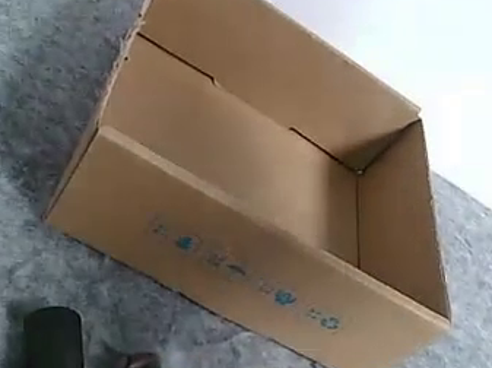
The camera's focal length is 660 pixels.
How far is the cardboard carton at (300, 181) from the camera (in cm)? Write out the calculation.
Actual span ≈ 16.9 cm
Opposite edges: (109, 80), (440, 256)
Span in pixels = sqrt((440 - 109)^2 + (256 - 80)^2) = 375 px
Distance from the camera = focal length * actual span / span in pixels = 660 * 16.9 / 375 = 29.7 cm
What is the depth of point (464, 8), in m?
0.370
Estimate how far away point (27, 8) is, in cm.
30.2
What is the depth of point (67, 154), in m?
0.264
